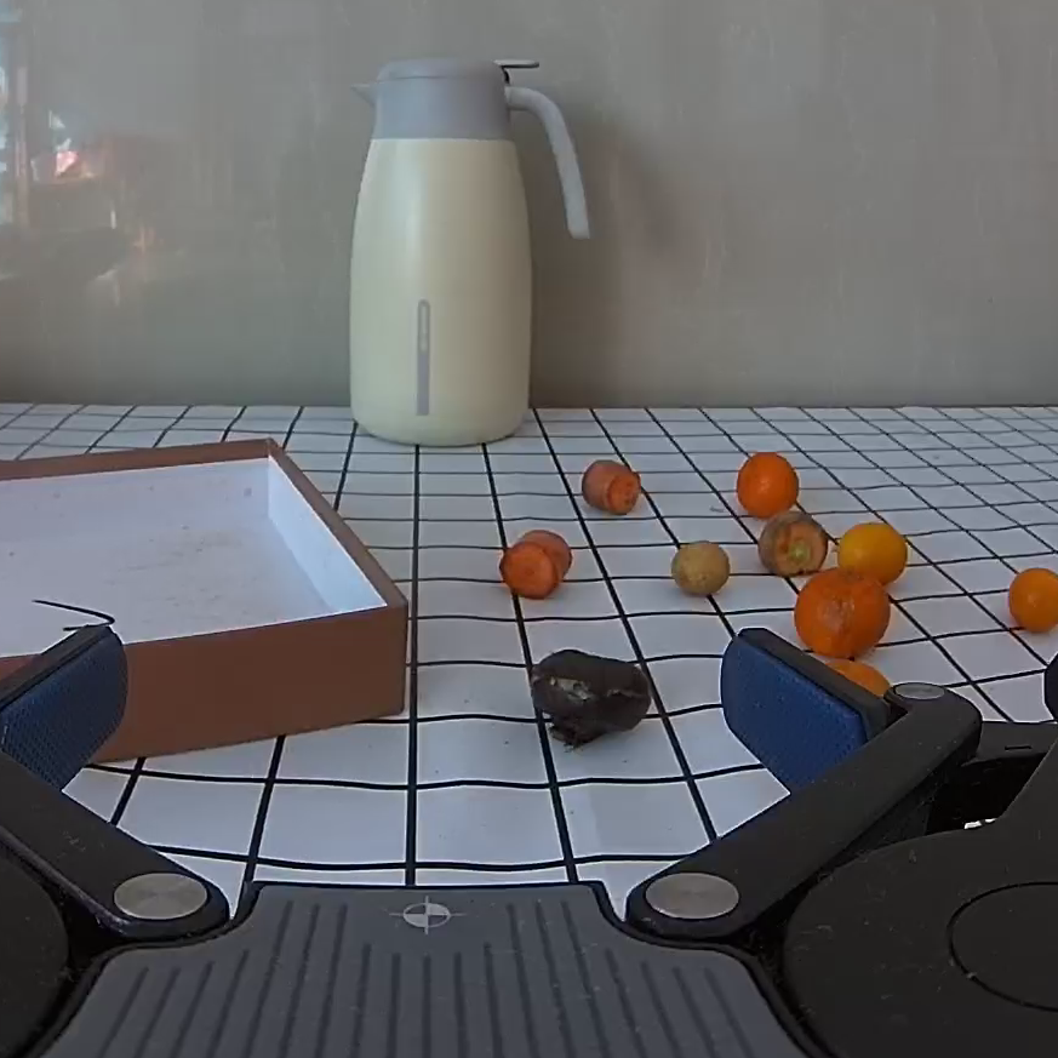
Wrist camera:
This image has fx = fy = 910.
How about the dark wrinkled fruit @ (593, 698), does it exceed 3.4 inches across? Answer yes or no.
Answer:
No
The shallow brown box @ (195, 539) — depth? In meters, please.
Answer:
0.477 meters, roughly.
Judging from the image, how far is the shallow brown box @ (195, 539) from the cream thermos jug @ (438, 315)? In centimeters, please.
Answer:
~24.0 centimeters
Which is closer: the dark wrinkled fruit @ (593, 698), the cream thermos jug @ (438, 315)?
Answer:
The dark wrinkled fruit is the nearer one.
